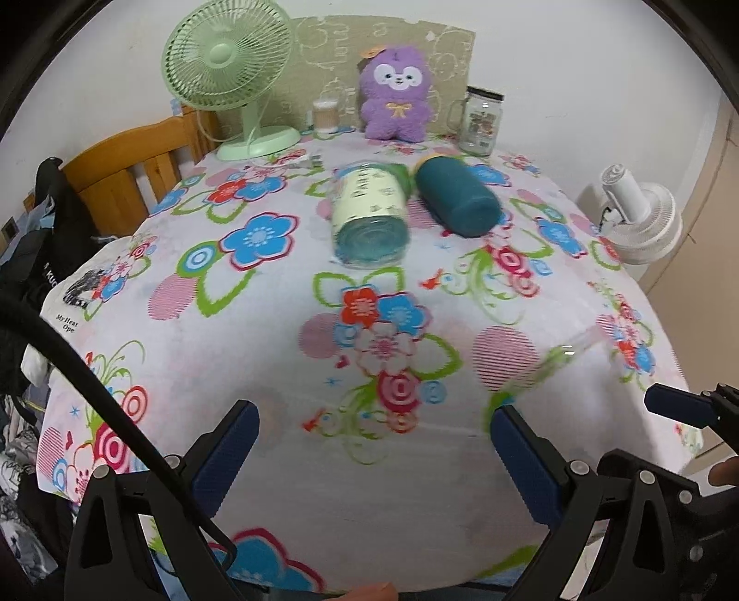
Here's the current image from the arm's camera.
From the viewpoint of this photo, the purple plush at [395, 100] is 40.8 centimeters away.
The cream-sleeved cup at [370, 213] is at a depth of 19.4 centimeters.
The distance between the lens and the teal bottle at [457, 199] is 24.9 centimeters.
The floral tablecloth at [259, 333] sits 19.9 centimeters from the camera.
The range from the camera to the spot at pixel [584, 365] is 19.1 centimeters.
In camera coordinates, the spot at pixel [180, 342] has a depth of 18.9 centimeters.
